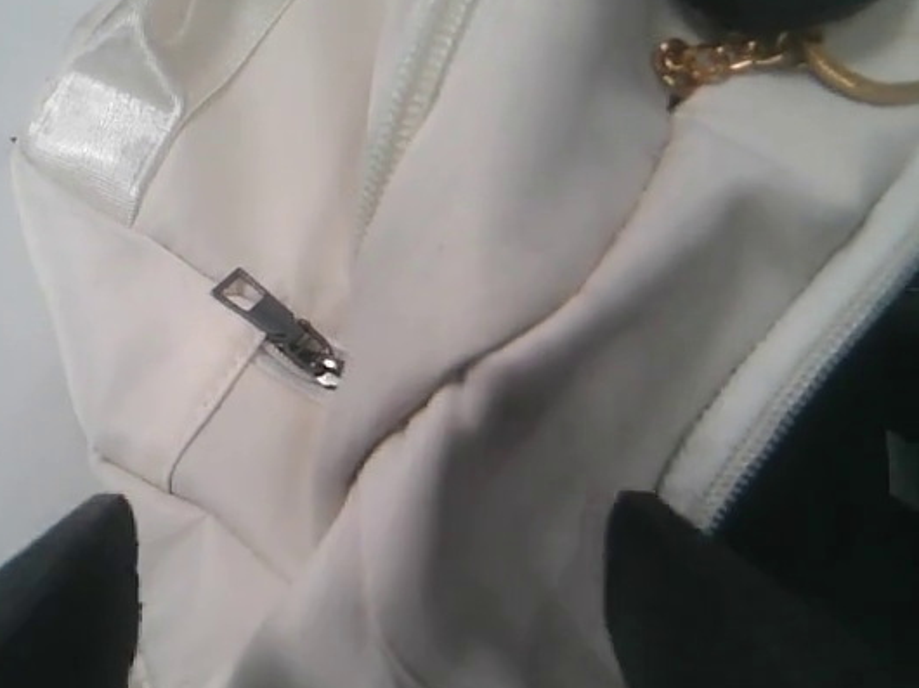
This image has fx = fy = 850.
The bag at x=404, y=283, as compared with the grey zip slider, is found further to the right in the image.
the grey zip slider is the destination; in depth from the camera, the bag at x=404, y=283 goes farther
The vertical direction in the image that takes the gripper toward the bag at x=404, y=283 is up.
